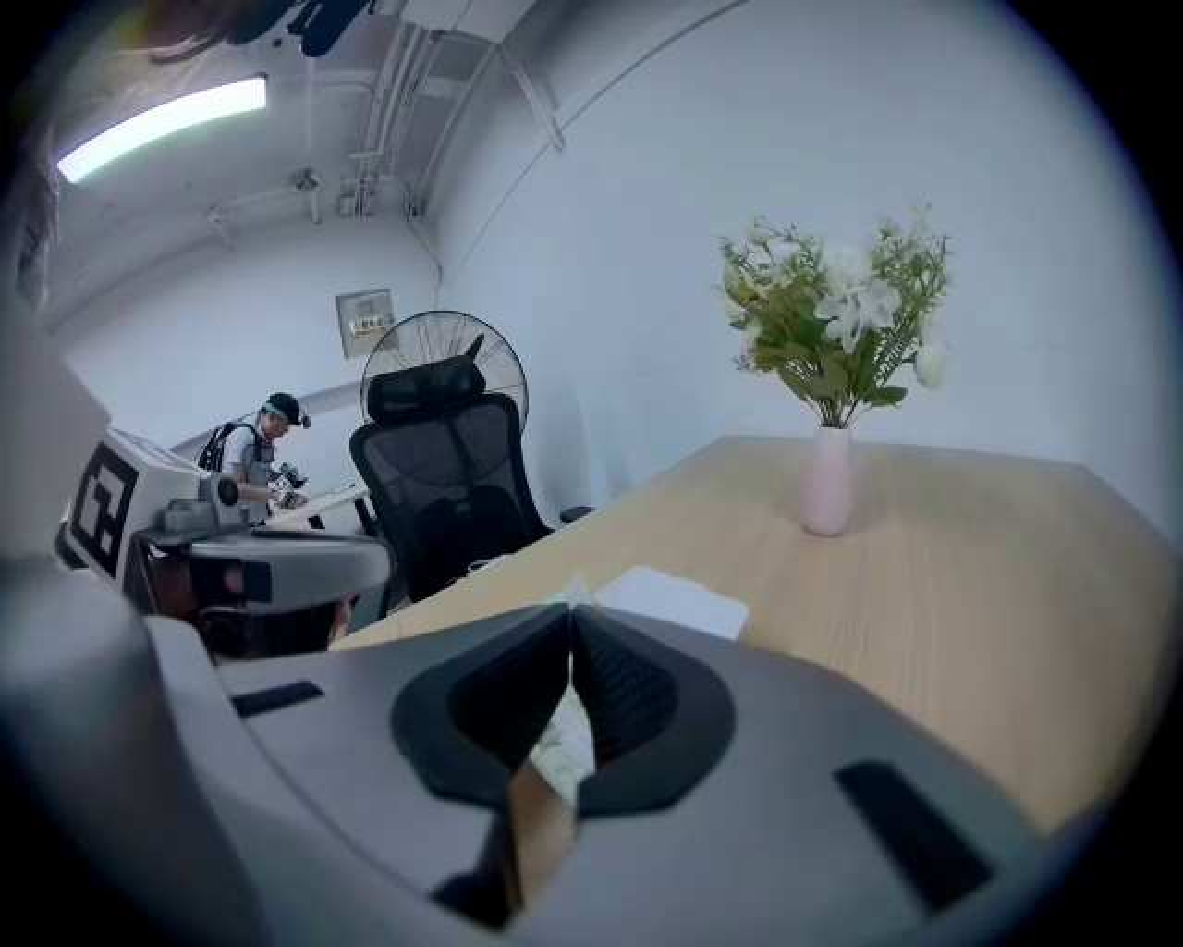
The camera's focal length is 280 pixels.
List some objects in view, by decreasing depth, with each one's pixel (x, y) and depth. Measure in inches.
- metal electrical box: [365, 317], 69.4 in
- standing fan: [427, 337], 39.7 in
- black mesh office chair: [440, 461], 31.3 in
- pink vase: [830, 478], 9.4 in

